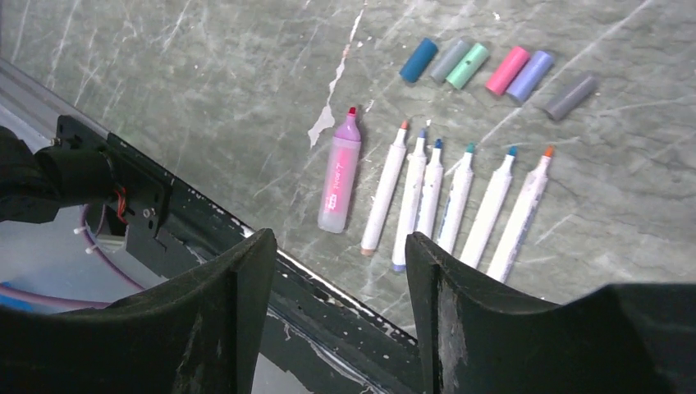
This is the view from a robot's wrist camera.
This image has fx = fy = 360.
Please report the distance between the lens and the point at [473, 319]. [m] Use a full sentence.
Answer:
Measured from the camera, the point at [473, 319] is 0.063 meters away.
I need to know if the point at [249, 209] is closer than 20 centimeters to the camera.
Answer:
No
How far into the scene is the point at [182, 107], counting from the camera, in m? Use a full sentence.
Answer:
From the lens, the point at [182, 107] is about 0.364 meters away.
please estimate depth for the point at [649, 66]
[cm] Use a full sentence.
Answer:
The distance from the camera to the point at [649, 66] is 20.5 centimeters.
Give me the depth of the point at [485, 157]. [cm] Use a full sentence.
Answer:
Along the camera's viewing axis, the point at [485, 157] is 25.1 centimeters out.
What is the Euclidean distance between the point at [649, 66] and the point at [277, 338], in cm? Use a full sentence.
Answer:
In the real scene, the point at [649, 66] and the point at [277, 338] are separated by 36.2 centimeters, point to point.
